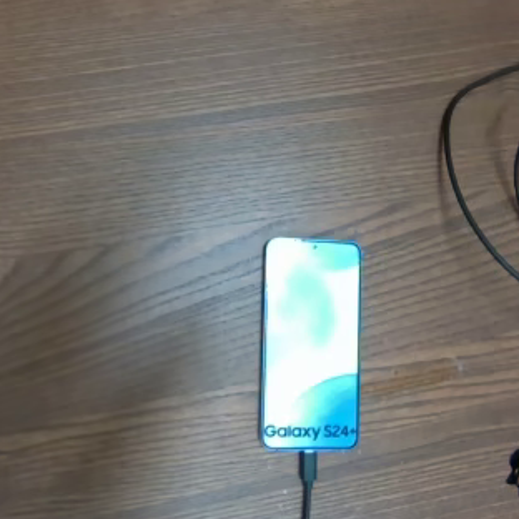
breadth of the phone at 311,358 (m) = 0.07
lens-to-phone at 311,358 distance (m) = 0.41
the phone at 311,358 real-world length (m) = 0.16
